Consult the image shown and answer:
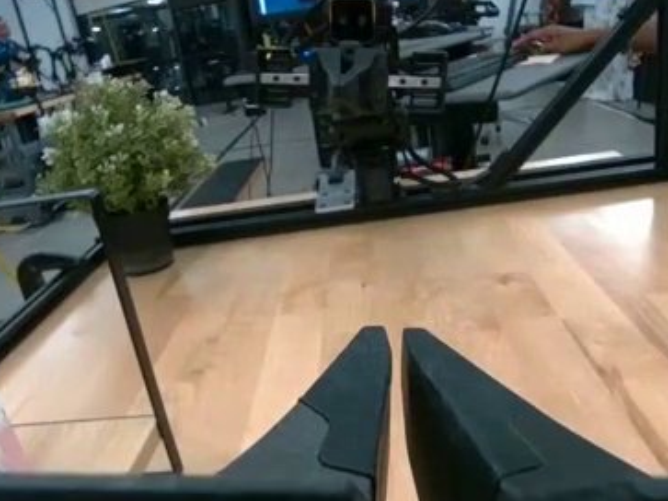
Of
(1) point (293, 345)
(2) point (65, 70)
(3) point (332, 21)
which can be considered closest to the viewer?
(1) point (293, 345)

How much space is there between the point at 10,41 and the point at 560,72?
14.430 feet

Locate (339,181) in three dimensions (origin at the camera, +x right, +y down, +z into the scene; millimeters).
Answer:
(7, -97, 846)

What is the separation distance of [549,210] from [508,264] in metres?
0.156

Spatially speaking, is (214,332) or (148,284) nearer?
(214,332)

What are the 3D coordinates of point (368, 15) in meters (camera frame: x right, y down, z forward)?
(0.033, -0.224, 0.570)

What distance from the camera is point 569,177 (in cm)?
74.8

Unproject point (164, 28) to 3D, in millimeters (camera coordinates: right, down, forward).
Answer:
(-1240, -1621, 4364)

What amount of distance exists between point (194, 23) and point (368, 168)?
402.6cm

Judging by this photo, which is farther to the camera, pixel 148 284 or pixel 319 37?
pixel 148 284

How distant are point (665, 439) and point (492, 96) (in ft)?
3.053

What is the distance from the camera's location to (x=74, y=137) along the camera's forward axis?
0.601m

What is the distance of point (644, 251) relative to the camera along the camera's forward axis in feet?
1.810

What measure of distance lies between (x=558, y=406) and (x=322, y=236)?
407 millimetres

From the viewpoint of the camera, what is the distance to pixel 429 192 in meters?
0.774

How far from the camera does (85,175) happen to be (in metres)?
0.600

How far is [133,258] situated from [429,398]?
650 mm

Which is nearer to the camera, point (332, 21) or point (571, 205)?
point (332, 21)

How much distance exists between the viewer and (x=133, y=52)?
443.8 centimetres

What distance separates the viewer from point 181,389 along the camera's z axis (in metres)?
0.453

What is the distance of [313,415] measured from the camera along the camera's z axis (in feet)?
0.235

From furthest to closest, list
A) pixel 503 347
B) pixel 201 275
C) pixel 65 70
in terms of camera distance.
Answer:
pixel 65 70
pixel 201 275
pixel 503 347

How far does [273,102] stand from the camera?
1.922 ft
